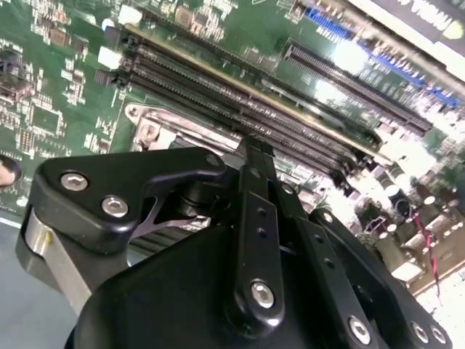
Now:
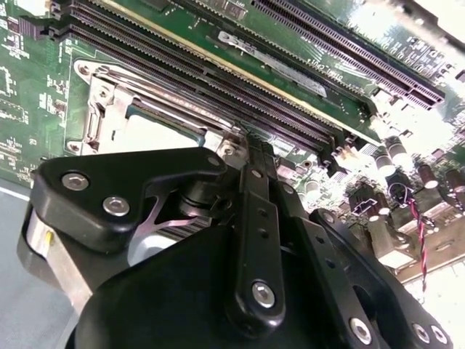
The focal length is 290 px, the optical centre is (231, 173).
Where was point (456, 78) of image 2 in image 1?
[439, 112]
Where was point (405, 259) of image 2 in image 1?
[415, 271]
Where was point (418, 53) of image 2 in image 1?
[409, 94]
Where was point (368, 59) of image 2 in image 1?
[371, 98]
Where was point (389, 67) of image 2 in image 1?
[388, 104]
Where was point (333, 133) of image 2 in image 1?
[346, 160]
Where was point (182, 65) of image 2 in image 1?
[221, 106]
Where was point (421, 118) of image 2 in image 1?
[415, 145]
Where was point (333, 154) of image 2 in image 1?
[347, 177]
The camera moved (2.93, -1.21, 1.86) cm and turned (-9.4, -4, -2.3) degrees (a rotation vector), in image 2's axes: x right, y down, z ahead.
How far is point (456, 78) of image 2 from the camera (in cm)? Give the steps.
In image 1: (439, 112)
Lens distortion: small
With the camera's turn undone = (439, 112) rotated by (9.4, 4, 2.3) degrees = (487, 65)
Parallax in x = 487 - 456 = 31 px
Pixels from centre = 487 - 231 = 256 px
Depth = (focal length · move right - pixels from centre · move ahead) / parallax = (290 · 2.93 - 256 · 1.86) / 31 = (849.7 - 476.16) / 31 = 373.54 / 31 = 12.0 cm
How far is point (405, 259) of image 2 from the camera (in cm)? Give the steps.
In image 1: (415, 271)
Lens distortion: small
With the camera's turn undone = (415, 271) rotated by (9.4, 4, 2.3) degrees = (433, 231)
Parallax in x = 433 - 405 = 28 px
Pixels from centre = 433 - 231 = 202 px
Depth = (focal length · move right - pixels from centre · move ahead) / parallax = (290 · 2.93 - 202 · 1.86) / 28 = (849.7 - 375.72) / 28 = 473.98 / 28 = 16.9 cm
